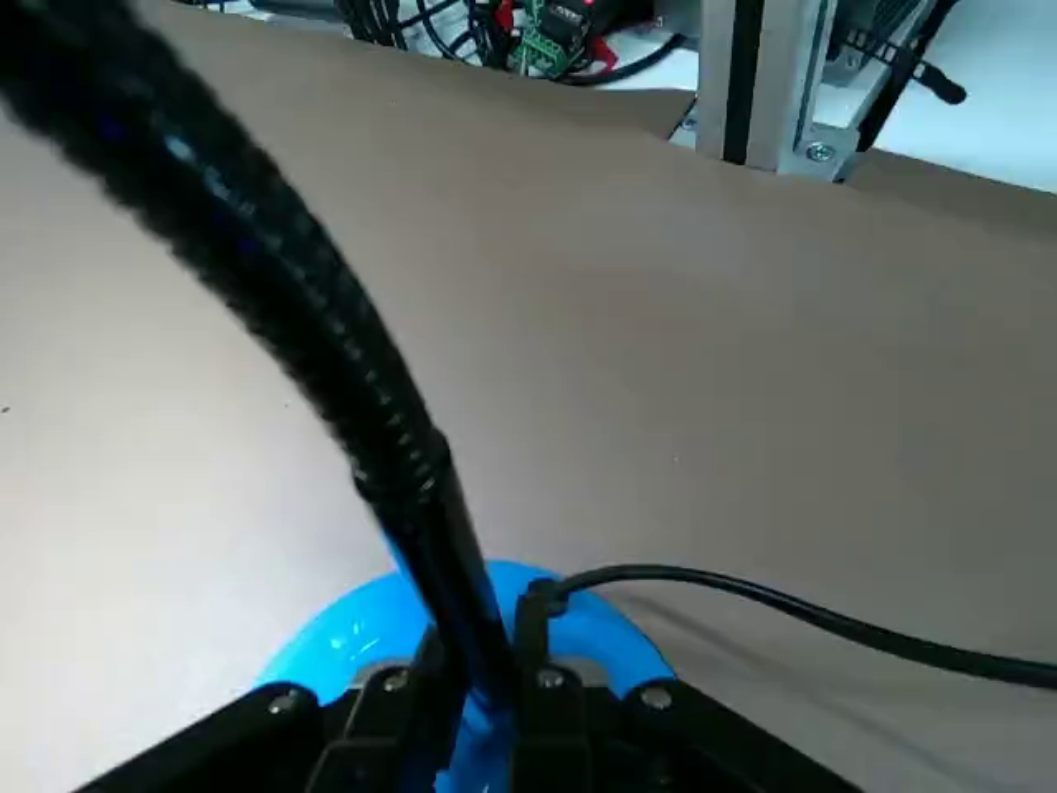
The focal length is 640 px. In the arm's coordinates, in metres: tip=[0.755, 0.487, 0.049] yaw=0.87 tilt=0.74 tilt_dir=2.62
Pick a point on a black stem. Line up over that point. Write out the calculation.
Black stem: at (298, 314)
Spot straight below the gripper: (495, 623)
Offset right in the picture: about 0.008 m (as if seen from straight overhead; perspective puts the point's pixel left of the landing spot)
Offset up in the picture: about -0.006 m (as if seen from straight overhead; perspective puts the point's pixel above the landing spot)
Picture right, in the arm's axes = (cos(yaw), sin(yaw)) = (cos(0.87), sin(0.87)) = (0.645, 0.764)
Picture up, in the arm's axes = (-sin(yaw), cos(yaw)) = (-0.764, 0.645)
Move = offset right * picture right + offset up * picture up = 0.008 * (0.645, 0.764) + (-0.006) * (-0.764, 0.645) = (0.010, 0.002) m
New position = tip + move = (0.755, 0.487) + (0.010, 0.002) = (0.765, 0.489) m
Length of the move = sqrt(0.010^2 + 0.002^2) = 0.010 m
Already lined up (within 0.02 m)? 0.010 < 0.02, so yes
